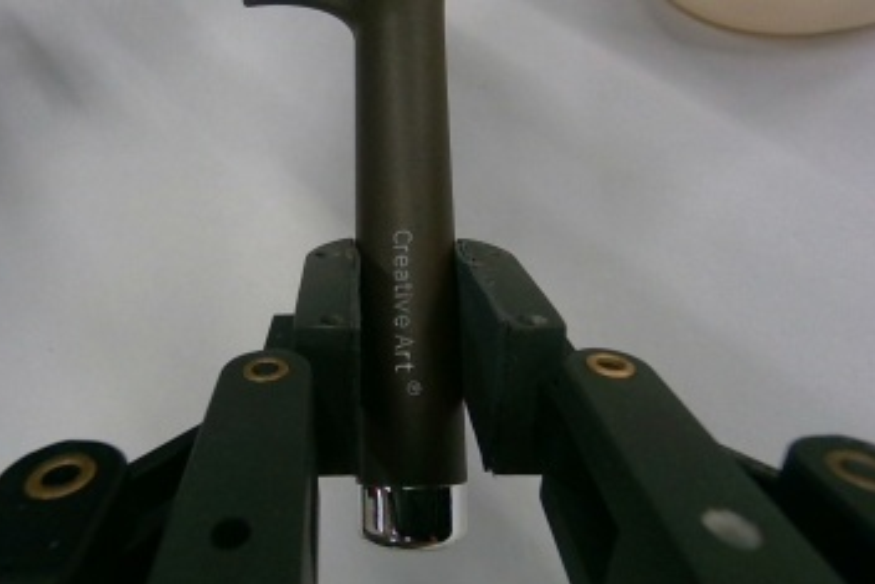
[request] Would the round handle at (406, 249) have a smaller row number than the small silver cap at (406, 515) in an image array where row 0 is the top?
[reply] yes
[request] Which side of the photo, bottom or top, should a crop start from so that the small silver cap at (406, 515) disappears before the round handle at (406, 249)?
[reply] bottom
